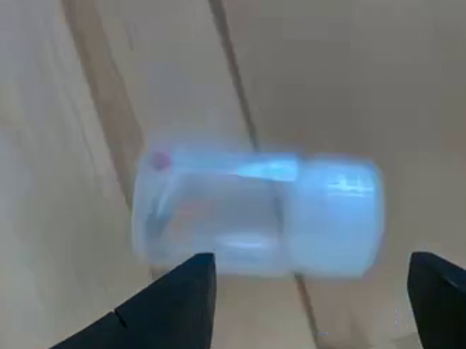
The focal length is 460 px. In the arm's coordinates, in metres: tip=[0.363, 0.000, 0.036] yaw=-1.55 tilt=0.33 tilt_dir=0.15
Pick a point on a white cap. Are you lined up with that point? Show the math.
White cap: at (334, 204)
Going straight down, the gripper lands at: (320, 255)
Offset right in the image ≈ 0.004 m
Offset up in the image ≈ 0.017 m
Image right, in the arm's axes = (cos(yaw), sin(yaw)) = (cos(-1.55), sin(-1.55)) = (0.021, -1.000)
Image up, in the arm's axes = (-sin(yaw), cos(yaw)) = (1.000, 0.021)
Move = offset right × image right + offset up × image up = 0.004 × (0.021, -1.000) + 0.017 × (1.000, 0.021) = (0.017, -0.004) m
Goal = tip + move = (0.363, 0.000) + (0.017, -0.004) = (0.380, -0.004) m
Length of the move = √(0.017² + (-0.004)²) = 0.017 m
Lined up (within 0.02 m)? 0.017 < 0.02, so yes
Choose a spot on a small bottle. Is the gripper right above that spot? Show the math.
Small bottle: at (278, 210)
Going straight down, the gripper lands at: (320, 255)
Offset right in the image ≈ -0.014 m
Offset up in the image ≈ 0.014 m
Image right, in the arm's axes = (cos(yaw), sin(yaw)) = (cos(-1.55), sin(-1.55)) = (0.021, -1.000)
Image up, in the arm's axes = (-sin(yaw), cos(yaw)) = (1.000, 0.021)
Move = offset right × image right + offset up × image up = -0.014 × (0.021, -1.000) + 0.014 × (1.000, 0.021) = (0.014, 0.014) m
Goal = tip + move = (0.363, 0.000) + (0.014, 0.014) = (0.377, 0.014) m
Length of the move = √(0.014² + 0.014²) = 0.01980 m
Lined up (within 0.02 m)? 0.01980 < 0.02, so yes
